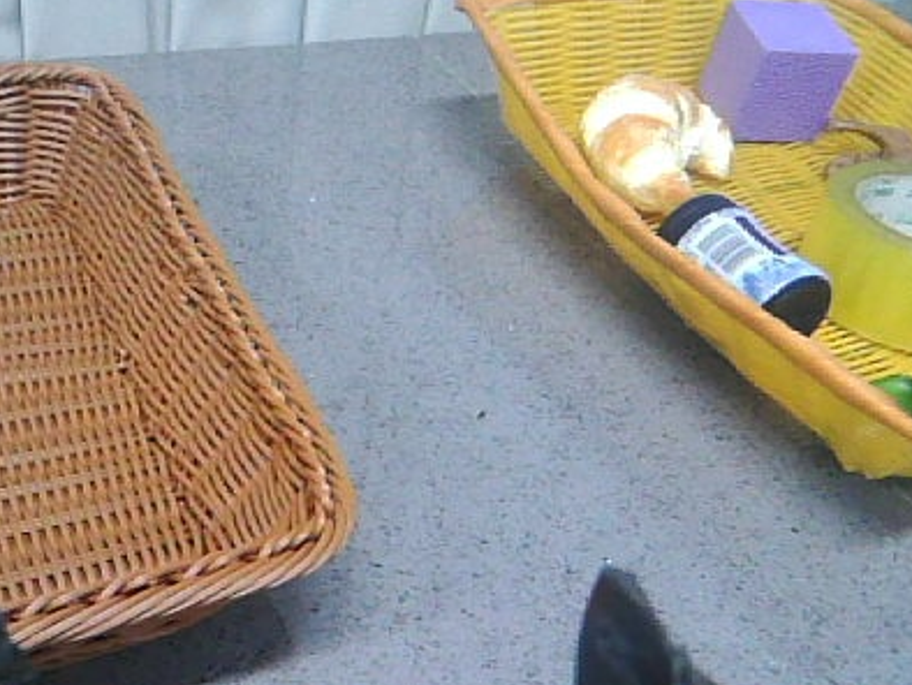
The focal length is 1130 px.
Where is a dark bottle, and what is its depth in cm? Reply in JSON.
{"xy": [711, 230], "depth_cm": 53.8}
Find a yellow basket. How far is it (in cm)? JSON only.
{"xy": [563, 40], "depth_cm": 68.0}
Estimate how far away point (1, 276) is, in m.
0.517
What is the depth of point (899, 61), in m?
0.697
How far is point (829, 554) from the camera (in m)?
0.456
